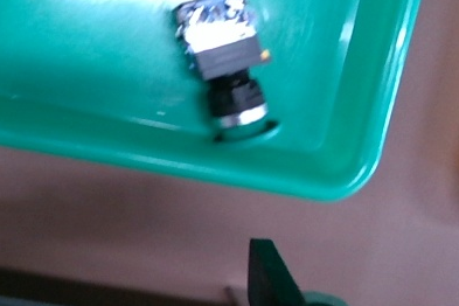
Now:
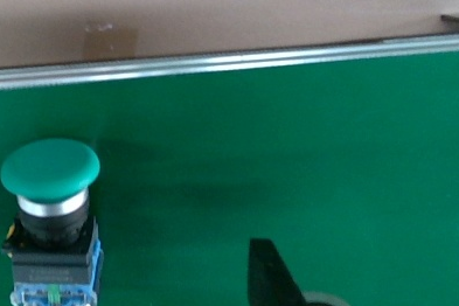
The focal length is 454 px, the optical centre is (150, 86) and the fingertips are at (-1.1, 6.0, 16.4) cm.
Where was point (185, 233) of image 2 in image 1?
out of view
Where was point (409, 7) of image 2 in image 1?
[199, 271]
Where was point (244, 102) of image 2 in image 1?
out of view
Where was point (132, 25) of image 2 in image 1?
out of view
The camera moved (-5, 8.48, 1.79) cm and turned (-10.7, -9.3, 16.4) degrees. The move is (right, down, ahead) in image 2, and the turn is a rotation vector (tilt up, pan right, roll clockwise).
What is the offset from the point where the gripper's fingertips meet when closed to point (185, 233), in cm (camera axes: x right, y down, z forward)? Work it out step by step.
Same point in image 1: out of view, so can't triangulate
Depth ≈ 21.0 cm
Right of the camera = (x − centre x) × depth / focal length = (185 − 150) × 21.0 / 454 = 1.6 cm
Down from the camera = (y − centre y) × depth / focal length = (233 − 86) × 21.0 / 454 = 6.8 cm
Offset = (right, down, depth) − fingertips = (1.6, 6.8, 21.0) − (-1.1, 6.0, 16.4) = (2.7, 0.8, 4.6) cm
Between the fingers? no
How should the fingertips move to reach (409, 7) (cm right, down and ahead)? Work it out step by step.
Same point in image 1: (199, 271)
Lens distortion: small
Corrected for the turn = (199, 271) rotated by (10.7, 9.3, -16.4) degrees = (308, 153)
Disparity in y = 153 − 7 = 146 px
Pixels from centre = 153 − 86 = 67 px
Depth = (focal length × move down − pixels from centre × move ahead) / disparity = (454 × 8.48 − 67 × 1.79) / 146 = (3849.92 − 119.93) / 146 = 3729.99 / 146 = 25.5 cm
Right of the camera ≈ 14.7 cm
Down from the camera ≈ -4.5 cm
Offset = (right, down, depth) − fingertips = (14.7, -4.5, 25.5) − (-1.1, 6.0, 16.4) = (15.8, -10.5, 9.1) cm
Between the fingers? no
